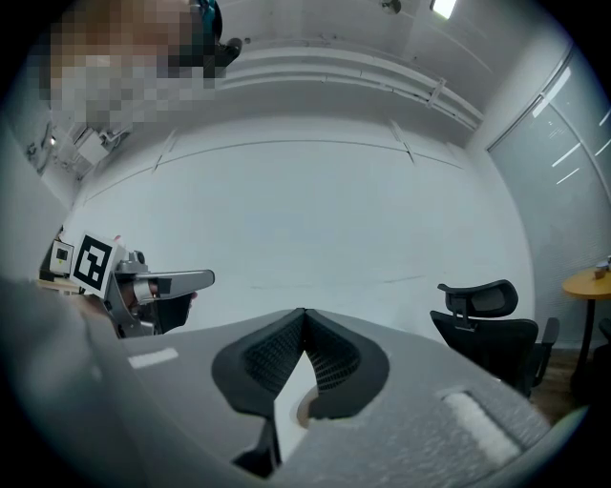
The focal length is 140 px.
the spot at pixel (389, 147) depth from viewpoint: 101.5 cm
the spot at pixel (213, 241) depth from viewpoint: 76.6 cm
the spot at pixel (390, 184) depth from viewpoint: 90.4 cm
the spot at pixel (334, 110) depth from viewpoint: 120.2 cm
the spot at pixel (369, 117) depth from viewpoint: 119.1 cm
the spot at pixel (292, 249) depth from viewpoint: 76.8 cm
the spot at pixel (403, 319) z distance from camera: 65.7 cm
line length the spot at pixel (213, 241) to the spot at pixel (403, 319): 117.3 cm
